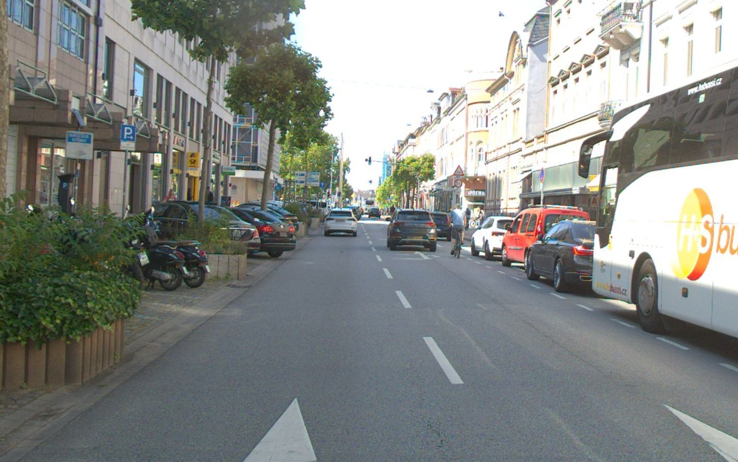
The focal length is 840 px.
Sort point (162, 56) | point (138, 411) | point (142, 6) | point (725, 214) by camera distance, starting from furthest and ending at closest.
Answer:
point (162, 56), point (142, 6), point (725, 214), point (138, 411)

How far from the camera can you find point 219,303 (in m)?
14.2

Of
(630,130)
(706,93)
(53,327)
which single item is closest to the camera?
(53,327)

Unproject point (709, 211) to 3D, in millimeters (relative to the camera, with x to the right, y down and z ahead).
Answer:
(4100, -219, 9891)

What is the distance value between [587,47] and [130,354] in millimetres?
38789

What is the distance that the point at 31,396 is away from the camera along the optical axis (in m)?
6.95

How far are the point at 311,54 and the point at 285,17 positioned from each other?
13.7 m

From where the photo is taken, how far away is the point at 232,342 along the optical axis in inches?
390

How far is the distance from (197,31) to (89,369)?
1170 cm

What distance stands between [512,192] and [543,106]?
7.35 metres

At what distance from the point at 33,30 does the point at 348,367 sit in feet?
81.8

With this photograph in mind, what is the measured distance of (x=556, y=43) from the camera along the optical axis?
170 feet

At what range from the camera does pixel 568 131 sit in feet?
156

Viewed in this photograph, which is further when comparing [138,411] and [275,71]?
[275,71]

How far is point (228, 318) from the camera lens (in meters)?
12.1

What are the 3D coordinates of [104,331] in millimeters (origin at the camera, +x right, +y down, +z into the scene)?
(-2339, 844, 7601)

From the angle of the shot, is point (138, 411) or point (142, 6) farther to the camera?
point (142, 6)

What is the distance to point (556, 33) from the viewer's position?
5168 cm

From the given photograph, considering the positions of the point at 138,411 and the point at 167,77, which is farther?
the point at 167,77

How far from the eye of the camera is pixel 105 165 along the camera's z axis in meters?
39.6

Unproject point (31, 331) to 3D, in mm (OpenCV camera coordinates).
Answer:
(-2709, 768, 6927)

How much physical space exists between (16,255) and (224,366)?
225 centimetres

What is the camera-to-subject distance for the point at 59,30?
3124 centimetres
